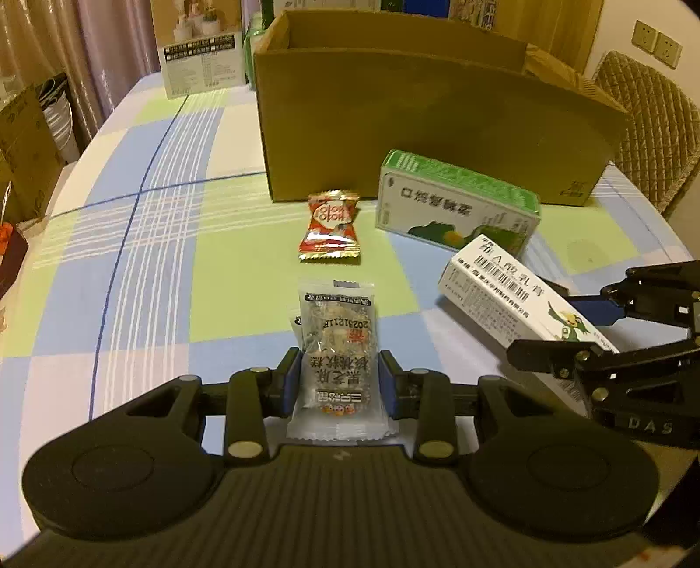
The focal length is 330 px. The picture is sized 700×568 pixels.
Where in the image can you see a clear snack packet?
[340, 341]

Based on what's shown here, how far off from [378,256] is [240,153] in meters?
0.194

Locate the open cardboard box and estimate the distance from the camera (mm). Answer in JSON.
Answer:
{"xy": [438, 126], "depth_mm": 215}

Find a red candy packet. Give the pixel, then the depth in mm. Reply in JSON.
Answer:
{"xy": [331, 226], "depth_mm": 231}

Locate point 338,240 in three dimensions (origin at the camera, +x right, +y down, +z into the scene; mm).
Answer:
(-2, -26, 226)

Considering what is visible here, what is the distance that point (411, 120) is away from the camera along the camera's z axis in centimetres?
21.1

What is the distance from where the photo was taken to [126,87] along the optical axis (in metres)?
1.071

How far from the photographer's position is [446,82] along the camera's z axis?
18.5cm

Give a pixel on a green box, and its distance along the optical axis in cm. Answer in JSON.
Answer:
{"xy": [454, 204], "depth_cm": 21.1}

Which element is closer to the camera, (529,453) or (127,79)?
(529,453)

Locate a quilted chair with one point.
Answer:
[646, 126]

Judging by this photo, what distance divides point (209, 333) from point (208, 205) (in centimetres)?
12.7

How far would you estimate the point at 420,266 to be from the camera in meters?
0.231

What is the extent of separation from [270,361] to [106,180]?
0.298 meters

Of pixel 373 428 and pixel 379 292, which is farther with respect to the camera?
pixel 379 292

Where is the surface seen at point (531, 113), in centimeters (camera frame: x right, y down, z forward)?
(14.9, -12.9, 20.1)

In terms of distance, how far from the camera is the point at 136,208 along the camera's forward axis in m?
0.264

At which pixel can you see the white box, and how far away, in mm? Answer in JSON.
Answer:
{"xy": [494, 284], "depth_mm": 167}

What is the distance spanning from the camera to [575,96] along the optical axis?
0.597 feet

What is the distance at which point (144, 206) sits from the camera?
0.869 ft

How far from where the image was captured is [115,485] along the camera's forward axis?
0.132 ft

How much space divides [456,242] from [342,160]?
107mm

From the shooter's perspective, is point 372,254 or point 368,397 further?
point 372,254
